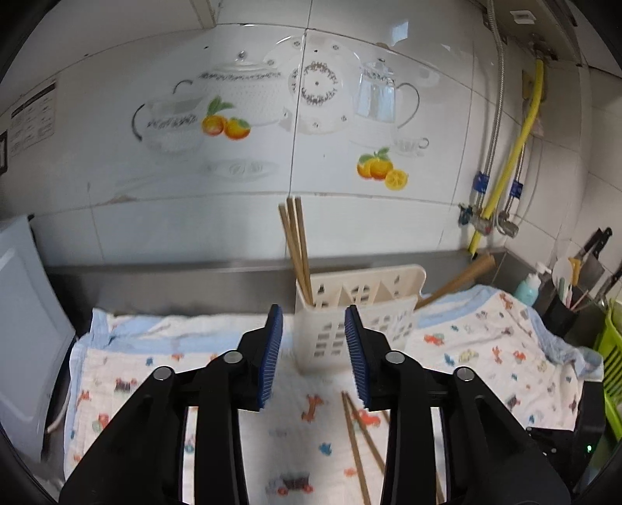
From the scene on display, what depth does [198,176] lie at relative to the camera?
29.1 cm

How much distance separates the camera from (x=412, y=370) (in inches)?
2.75

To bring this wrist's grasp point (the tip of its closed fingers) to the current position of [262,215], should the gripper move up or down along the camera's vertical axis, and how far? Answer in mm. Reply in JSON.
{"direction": "up", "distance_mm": 88}

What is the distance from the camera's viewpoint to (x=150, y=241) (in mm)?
312

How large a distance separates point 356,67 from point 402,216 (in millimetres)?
269

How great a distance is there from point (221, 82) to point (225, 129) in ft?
0.22

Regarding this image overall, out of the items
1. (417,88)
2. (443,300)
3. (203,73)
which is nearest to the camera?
(203,73)

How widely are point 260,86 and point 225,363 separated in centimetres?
31.3

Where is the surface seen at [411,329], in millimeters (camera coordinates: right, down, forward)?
(153, 123, 340)

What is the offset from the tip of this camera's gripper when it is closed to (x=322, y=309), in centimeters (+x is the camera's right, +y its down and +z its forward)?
(1.0, 2.8, 12.4)

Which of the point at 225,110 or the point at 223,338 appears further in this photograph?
the point at 223,338

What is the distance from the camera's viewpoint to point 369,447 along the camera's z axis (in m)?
0.22

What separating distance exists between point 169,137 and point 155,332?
0.31 m

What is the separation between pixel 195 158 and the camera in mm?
277

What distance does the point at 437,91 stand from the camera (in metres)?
0.30

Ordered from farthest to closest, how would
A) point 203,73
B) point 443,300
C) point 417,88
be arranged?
1. point 443,300
2. point 417,88
3. point 203,73

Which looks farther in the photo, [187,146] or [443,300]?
[443,300]

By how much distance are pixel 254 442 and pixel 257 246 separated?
286 mm

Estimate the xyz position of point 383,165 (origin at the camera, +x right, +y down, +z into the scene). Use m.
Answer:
(0.110, -0.136, 0.354)

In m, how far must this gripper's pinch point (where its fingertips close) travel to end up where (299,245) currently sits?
0.15

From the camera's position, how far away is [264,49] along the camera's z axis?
0.741 ft

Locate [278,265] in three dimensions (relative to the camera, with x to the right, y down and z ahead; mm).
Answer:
(-55, 22, 370)

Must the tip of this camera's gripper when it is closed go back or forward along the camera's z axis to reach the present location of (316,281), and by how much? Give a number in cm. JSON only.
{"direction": "forward", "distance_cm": 17.4}

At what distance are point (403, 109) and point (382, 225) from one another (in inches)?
8.10

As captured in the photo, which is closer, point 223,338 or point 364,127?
point 364,127

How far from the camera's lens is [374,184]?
0.37 metres

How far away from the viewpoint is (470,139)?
1.198ft
